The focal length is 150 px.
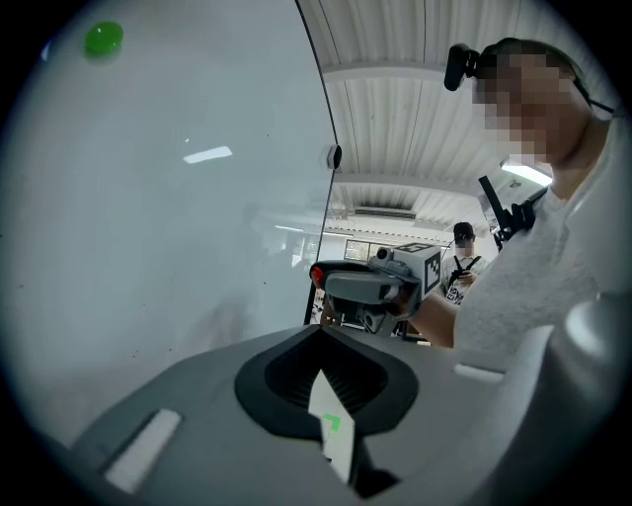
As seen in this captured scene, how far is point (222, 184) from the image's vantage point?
0.147 m

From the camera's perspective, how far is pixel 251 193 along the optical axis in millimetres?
196

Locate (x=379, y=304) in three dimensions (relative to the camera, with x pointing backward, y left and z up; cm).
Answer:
(-20.5, -9.2, -7.9)

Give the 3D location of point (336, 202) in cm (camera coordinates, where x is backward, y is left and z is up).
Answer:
(-359.5, -46.2, 123.7)

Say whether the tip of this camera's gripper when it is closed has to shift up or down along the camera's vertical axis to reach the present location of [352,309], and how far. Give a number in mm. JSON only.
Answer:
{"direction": "down", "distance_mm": 37}

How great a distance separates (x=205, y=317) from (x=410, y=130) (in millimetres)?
2336

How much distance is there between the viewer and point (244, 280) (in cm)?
21.2

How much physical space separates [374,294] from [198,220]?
0.210 meters

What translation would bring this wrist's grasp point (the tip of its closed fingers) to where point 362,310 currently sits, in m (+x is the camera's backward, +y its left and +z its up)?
(-0.109, -0.063, -0.039)

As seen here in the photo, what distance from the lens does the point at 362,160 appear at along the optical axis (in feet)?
6.978

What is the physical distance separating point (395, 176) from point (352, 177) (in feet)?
2.515

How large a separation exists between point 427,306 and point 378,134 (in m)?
2.188

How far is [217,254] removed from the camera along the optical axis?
15.9cm

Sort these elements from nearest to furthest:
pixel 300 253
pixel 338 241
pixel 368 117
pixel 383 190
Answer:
pixel 300 253 < pixel 368 117 < pixel 383 190 < pixel 338 241

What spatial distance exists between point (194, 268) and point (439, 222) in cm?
481.5

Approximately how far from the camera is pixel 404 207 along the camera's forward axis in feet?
10.419

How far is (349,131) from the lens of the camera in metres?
1.638

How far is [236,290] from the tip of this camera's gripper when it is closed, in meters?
0.152

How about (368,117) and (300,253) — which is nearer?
(300,253)

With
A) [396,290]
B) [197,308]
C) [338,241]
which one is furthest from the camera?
[338,241]

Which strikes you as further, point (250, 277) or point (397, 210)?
point (397, 210)

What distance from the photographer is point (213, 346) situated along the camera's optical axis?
0.512ft

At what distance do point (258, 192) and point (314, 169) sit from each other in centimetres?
27.2

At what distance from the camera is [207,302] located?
5.85 inches

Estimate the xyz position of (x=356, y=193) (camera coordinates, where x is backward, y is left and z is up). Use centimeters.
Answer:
(-312.7, -87.2, 129.9)

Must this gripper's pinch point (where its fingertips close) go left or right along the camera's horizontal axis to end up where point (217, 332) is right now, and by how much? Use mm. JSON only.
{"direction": "left", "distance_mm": 142}

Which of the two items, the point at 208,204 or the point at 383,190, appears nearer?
the point at 208,204
